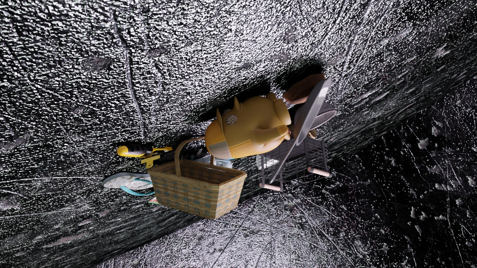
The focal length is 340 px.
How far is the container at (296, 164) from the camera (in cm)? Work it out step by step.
Opposite edges: (257, 164), (325, 145)
Physical span across the view ~ 25.1 cm
Apparent span = sqrt((325 - 257)**2 + (164 - 145)**2) = 71 px
Distance from the camera = focal length * physical span / apparent span = 340 * 25.1 / 71 = 120.2 cm
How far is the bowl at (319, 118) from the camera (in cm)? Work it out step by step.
Opposite edges: (293, 118), (336, 114)
Physical span across the view ~ 13.8 cm
Apparent span = sqrt((336 - 293)**2 + (118 - 114)**2) = 43 px
Distance from the camera = focal length * physical span / apparent span = 340 * 13.8 / 43 = 109.1 cm
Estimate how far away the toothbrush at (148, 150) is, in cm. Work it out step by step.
Opposite edges: (116, 150), (171, 150)
Physical span across the view ~ 13.1 cm
Apparent span = 171 - 116 = 55 px
Distance from the camera = focal length * physical span / apparent span = 340 * 13.1 / 55 = 81.0 cm
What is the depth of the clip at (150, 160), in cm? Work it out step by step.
Opposite edges: (159, 154), (147, 168)
Physical span across the view ~ 4.9 cm
Apparent span = sqrt((159 - 147)**2 + (168 - 154)**2) = 18 px
Distance from the camera = focal length * physical span / apparent span = 340 * 4.9 / 18 = 92.6 cm
